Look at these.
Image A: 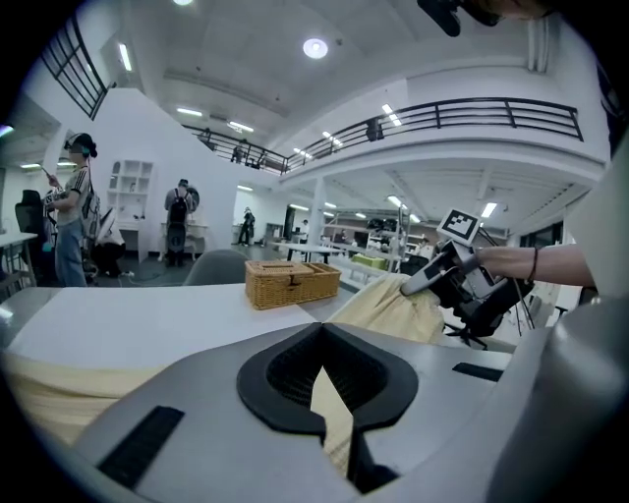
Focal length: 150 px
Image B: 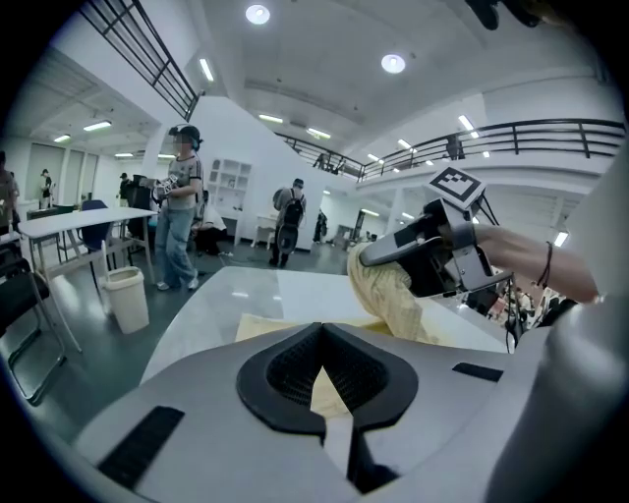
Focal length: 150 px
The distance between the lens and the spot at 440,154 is 9.1 feet.
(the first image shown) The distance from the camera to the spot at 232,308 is 1.1 feet.
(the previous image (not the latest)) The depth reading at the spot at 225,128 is 17.6 feet.
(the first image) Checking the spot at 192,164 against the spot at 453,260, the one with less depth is the spot at 453,260.
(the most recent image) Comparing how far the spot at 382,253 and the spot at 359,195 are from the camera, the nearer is the spot at 382,253.
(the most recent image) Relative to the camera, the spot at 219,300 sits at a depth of 1.0 feet.
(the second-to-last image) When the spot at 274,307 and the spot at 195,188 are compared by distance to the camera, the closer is the spot at 274,307.
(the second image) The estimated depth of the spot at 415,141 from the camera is 16.2 feet.
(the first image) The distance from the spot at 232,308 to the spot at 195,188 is 12.2 feet.
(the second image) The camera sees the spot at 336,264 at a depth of 12.5 feet.
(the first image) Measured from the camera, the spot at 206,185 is 9.0 feet away.
